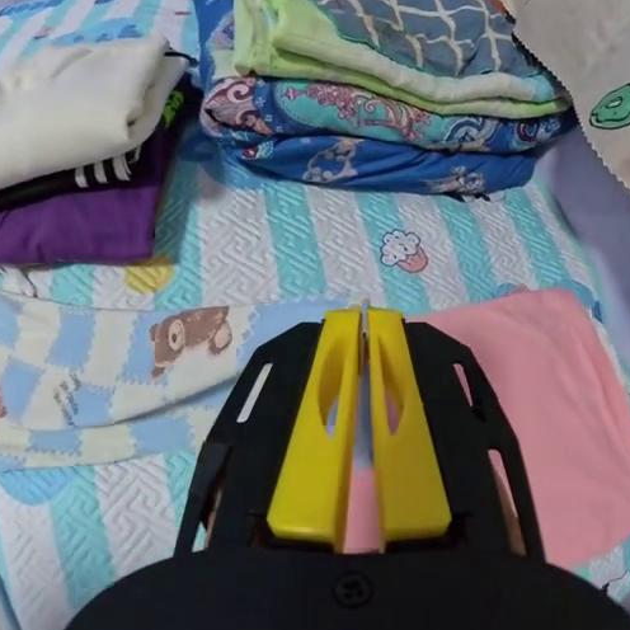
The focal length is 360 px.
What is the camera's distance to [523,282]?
50.5 centimetres

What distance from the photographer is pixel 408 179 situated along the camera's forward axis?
0.505 metres

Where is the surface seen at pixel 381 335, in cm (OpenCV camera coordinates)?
(2.0, 0.6, 10.5)

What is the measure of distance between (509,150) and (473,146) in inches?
3.41

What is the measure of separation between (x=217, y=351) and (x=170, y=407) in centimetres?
7.8

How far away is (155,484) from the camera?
12.76 inches

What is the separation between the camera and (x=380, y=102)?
41.2cm

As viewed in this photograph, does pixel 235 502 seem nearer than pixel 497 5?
Yes

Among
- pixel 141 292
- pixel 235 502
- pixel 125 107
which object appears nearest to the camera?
pixel 235 502

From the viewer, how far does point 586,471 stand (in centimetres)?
28.2

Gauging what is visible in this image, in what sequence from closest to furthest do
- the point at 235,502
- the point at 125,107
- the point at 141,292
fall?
the point at 235,502 < the point at 125,107 < the point at 141,292

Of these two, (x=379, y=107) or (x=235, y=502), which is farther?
(x=379, y=107)

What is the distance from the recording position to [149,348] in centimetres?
37.1

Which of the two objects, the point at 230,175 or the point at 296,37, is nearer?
the point at 296,37

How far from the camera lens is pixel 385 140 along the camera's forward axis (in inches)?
18.14

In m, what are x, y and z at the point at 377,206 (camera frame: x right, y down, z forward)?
(0.092, -0.163, 0.515)

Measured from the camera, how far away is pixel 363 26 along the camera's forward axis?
13.90 inches

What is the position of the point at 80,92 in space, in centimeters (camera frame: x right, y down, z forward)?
(-25.0, -22.8, 29.0)

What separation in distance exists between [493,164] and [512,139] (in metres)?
0.055

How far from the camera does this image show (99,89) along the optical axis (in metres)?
0.295

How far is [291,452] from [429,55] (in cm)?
54.3

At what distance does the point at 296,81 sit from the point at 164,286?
28.6cm

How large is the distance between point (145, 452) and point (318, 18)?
0.510 meters
